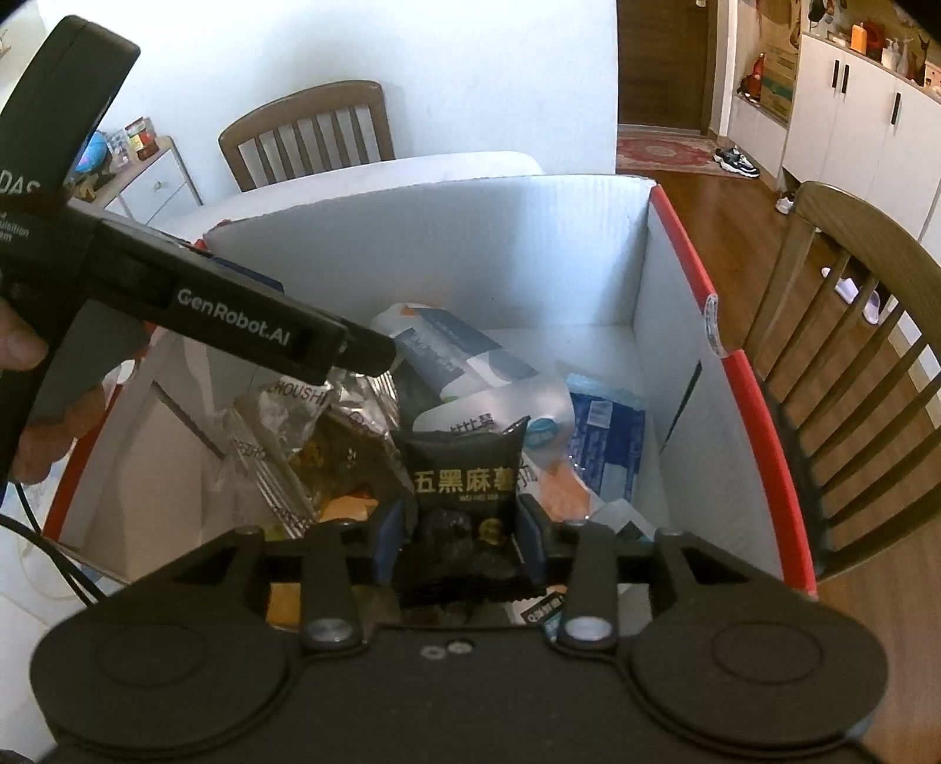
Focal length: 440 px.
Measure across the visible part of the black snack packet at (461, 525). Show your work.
Actual span ≈ 5.4 cm
Edges: (459, 433), (463, 599)
Apparent span = √((463 − 459)² + (599 − 433)²) = 166 px
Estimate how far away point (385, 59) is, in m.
0.846
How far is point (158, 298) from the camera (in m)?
0.090
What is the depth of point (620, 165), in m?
1.926
